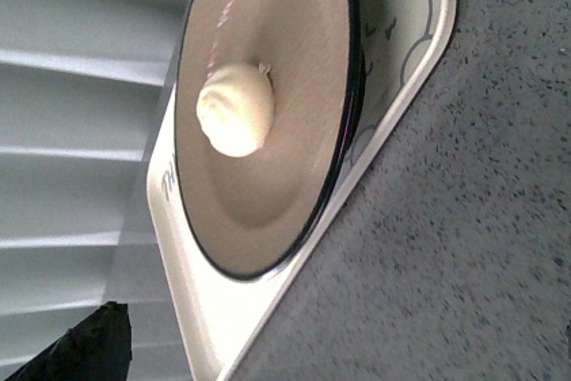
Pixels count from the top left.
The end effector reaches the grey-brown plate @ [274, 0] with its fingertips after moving 1.9 cm to the left, 1.3 cm up and 25.1 cm forward.
